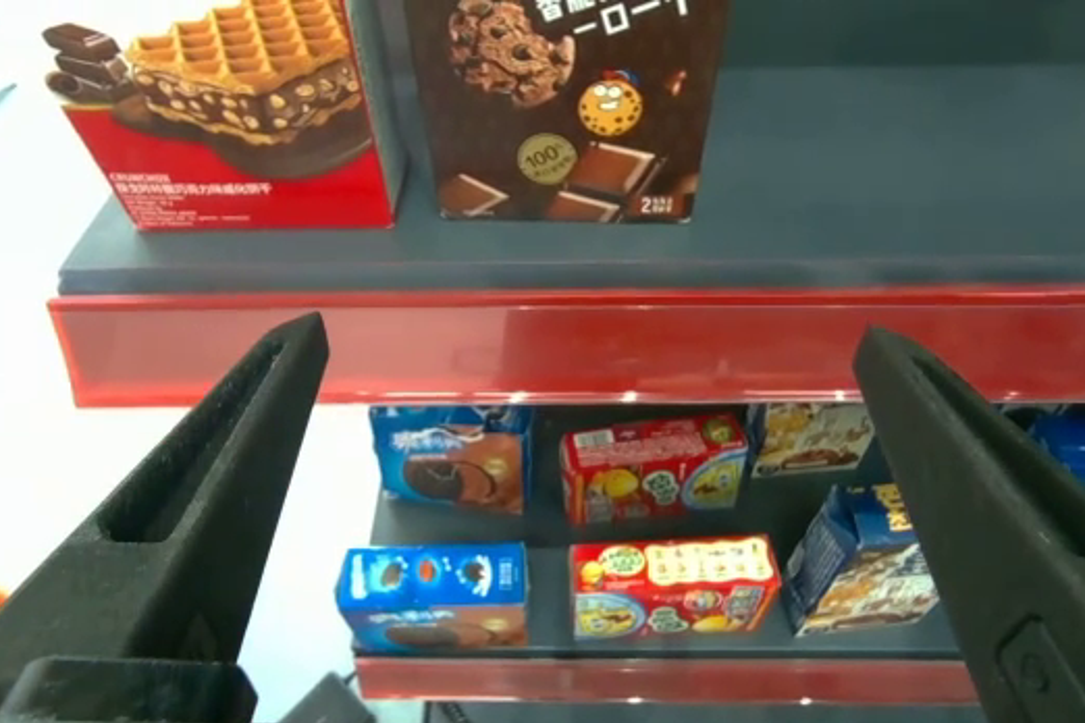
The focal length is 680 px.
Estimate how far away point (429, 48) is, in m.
0.19
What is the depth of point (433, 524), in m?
0.58
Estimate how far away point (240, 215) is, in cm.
23.5
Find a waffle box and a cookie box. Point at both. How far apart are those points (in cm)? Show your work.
Waffle box: at (213, 104), depth ≈ 20.5 cm
Cookie box: at (558, 104), depth ≈ 20.4 cm
Offset in the image plane ≈ 10.5 cm
Depth offset = 20.5 − 20.4 = 0.1 cm
Distance = √(offset in the image plane² + depth offset²) = √(10.5² + 0.1²) = 10.5 cm
